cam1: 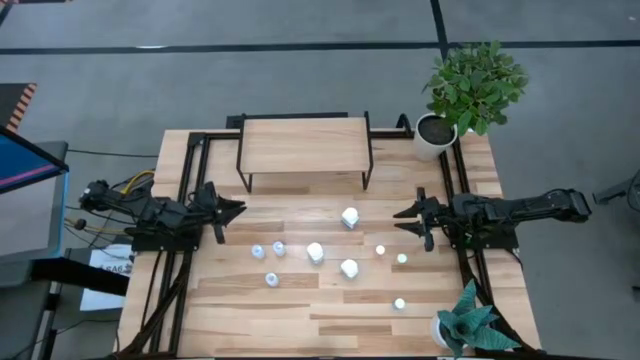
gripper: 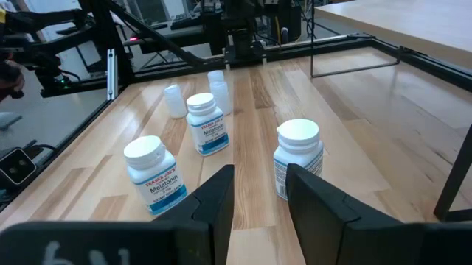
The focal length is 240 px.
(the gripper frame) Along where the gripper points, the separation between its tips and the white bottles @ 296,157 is 0.108 m.
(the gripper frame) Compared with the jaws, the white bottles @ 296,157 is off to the right.
